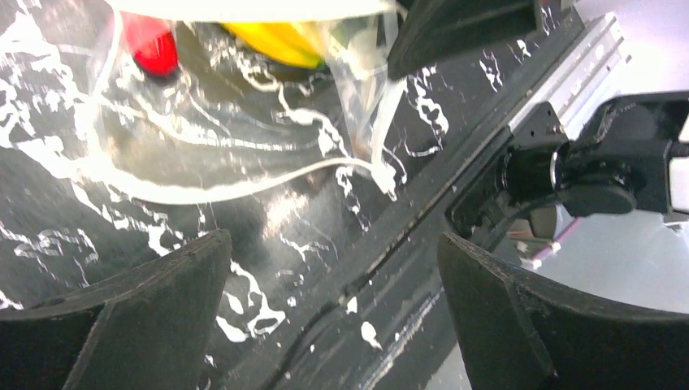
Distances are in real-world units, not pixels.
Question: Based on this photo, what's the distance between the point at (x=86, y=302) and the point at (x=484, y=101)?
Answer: 38.1cm

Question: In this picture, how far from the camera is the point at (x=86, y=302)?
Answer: 7.4cm

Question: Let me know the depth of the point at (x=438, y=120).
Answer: 33.8cm

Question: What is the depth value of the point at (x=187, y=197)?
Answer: 23.8cm

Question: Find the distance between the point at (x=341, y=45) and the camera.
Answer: 19.4cm

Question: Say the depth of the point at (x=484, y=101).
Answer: 36.8cm

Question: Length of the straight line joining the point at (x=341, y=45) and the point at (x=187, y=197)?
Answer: 14.1cm

